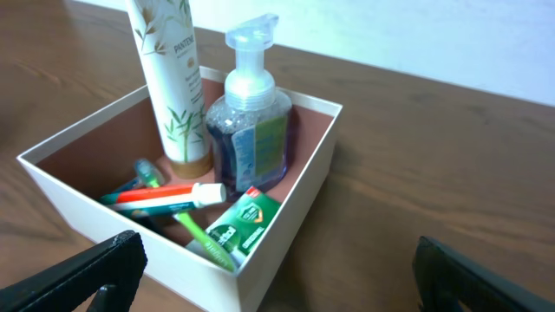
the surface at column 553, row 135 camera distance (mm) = 406
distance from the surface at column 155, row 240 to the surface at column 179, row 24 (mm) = 170
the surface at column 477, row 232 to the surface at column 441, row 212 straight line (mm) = 35
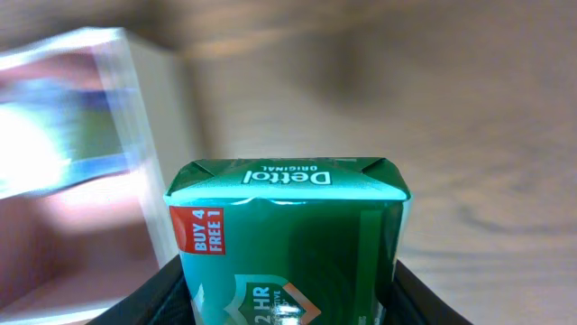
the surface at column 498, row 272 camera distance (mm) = 271
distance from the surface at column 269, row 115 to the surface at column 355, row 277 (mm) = 224
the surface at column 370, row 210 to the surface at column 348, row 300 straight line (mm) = 24
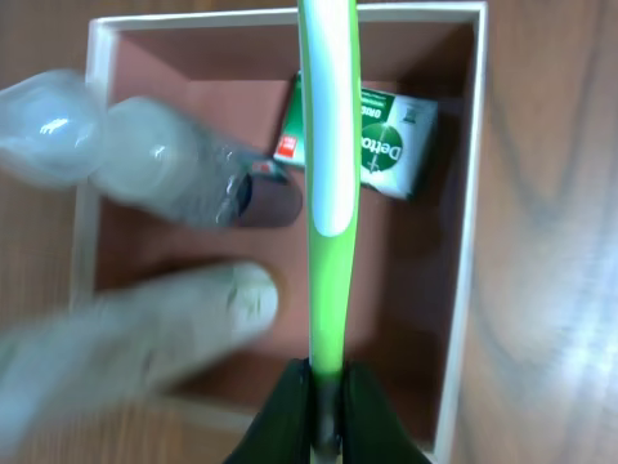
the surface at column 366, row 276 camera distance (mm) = 264
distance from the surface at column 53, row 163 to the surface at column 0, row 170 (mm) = 282
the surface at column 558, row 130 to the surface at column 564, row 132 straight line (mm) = 4
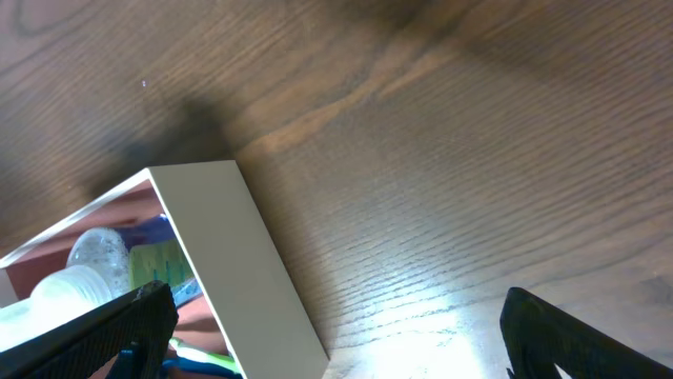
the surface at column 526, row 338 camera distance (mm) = 83
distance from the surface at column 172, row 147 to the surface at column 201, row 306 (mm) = 149
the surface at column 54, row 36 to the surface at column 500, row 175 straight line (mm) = 427
